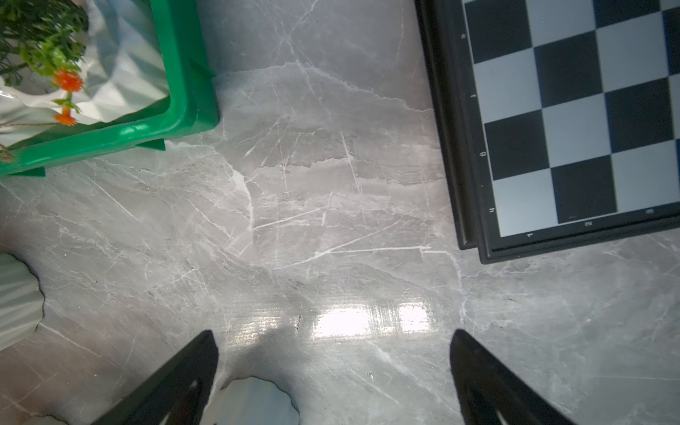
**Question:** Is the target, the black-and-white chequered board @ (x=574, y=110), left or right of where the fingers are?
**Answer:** right

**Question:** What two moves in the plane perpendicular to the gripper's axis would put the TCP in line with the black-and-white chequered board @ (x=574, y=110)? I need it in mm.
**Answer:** right 150 millimetres, up 72 millimetres

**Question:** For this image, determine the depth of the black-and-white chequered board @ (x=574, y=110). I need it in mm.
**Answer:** about 150 millimetres

